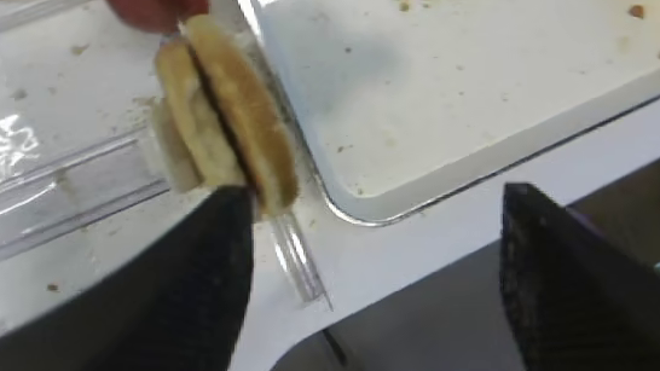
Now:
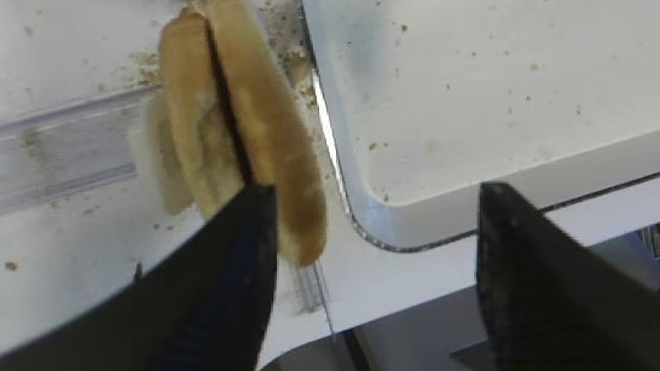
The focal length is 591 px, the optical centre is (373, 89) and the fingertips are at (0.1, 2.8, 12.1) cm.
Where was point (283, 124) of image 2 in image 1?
[251, 81]
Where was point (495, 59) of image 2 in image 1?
[425, 65]
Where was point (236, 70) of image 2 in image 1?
[207, 52]
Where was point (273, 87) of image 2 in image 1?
[240, 58]
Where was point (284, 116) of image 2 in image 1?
[249, 76]
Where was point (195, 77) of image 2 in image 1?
[182, 70]
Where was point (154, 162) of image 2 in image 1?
[161, 151]
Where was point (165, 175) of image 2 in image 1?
[172, 162]
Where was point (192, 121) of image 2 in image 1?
[184, 99]
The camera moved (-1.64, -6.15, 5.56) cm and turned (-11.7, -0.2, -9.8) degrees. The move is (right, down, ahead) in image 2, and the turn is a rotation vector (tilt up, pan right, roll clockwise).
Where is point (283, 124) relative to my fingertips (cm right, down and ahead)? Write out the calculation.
In image 1: (251, 81)
Lens distortion: small
With the camera's turn undone = (251, 81) rotated by (11.7, 0.2, 9.8) degrees = (264, -62)
Shift in y = -62 − 124 = -186 px
Pixels from centre = -62 − 89 = -151 px
Depth = (focal length × move down − pixels from centre × move ahead) ÷ shift = (591 × (-6.15) − (-151) × 5.56) ÷ (-186) = (-3634.65 − (-839.56)) ÷ (-186) = -2795.09 ÷ (-186) = 15.0 cm
Right of the camera = (x − centre x) × depth ÷ focal length = (283 − 373) × 15.0 ÷ 591 = -2.3 cm
Down from the camera = (y − centre y) × depth ÷ focal length = (124 − 89) × 15.0 ÷ 591 = 0.9 cm
From the fingertips = (right, down, depth) − fingertips = (-2.3, 0.9, 15.0) − (0.1, 2.8, 12.1) = (-2.4, -1.9, 2.9) cm
Between the fingers? no
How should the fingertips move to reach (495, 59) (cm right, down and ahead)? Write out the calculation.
In image 1: (425, 65)
Lens distortion: small
With the camera's turn undone = (425, 65) rotated by (11.7, 0.2, 9.8) degrees = (443, -48)
Shift in y = -48 − 59 = -107 px
Pixels from centre = -48 − 89 = -137 px
Depth = (focal length × move down − pixels from centre × move ahead) ÷ shift = (591 × (-6.15) − (-137) × 5.56) ÷ (-107) = (-3634.65 − (-761.72)) ÷ (-107) = -2872.93 ÷ (-107) = 26.8 cm
Right of the camera = (x − centre x) × depth ÷ focal length = (495 − 373) × 26.8 ÷ 591 = 5.5 cm
Down from the camera = (y − centre y) × depth ÷ focal length = (59 − 89) × 26.8 ÷ 591 = -1.4 cm
From the fingertips = (right, down, depth) − fingertips = (5.5, -1.4, 26.8) − (0.1, 2.8, 12.1) = (5.4, -4.2, 14.7) cm
Between the fingers? no
